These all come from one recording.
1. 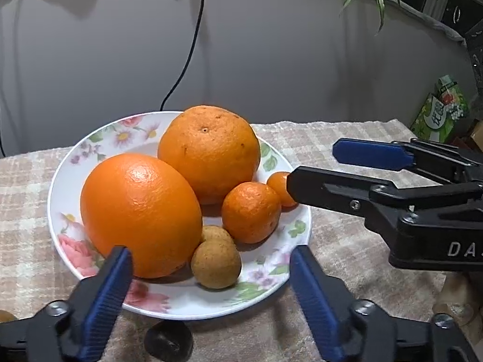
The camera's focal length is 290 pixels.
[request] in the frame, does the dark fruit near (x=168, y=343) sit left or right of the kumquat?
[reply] Left.
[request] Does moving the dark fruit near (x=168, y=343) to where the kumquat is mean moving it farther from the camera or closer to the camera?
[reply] Farther.
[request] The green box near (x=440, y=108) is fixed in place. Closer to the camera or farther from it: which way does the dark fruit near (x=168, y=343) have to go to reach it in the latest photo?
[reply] Farther.
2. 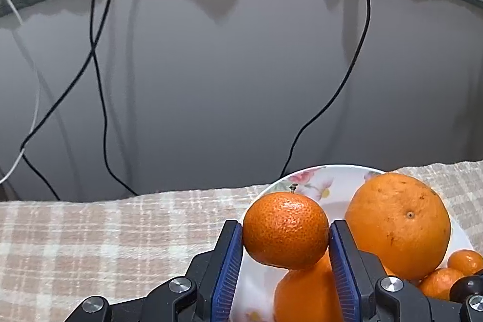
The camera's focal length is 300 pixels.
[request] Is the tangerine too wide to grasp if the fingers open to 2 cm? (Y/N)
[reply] Y.
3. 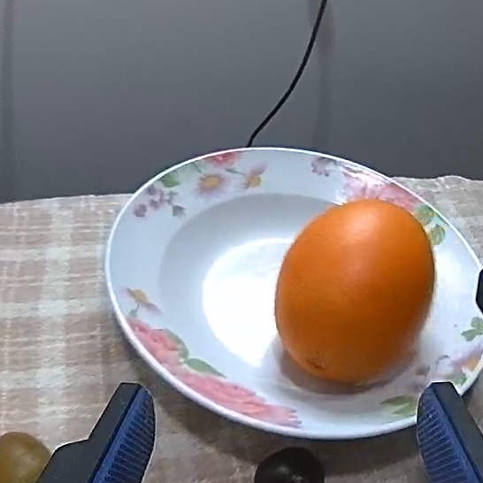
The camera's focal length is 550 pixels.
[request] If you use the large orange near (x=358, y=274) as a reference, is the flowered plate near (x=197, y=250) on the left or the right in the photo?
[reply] Left.
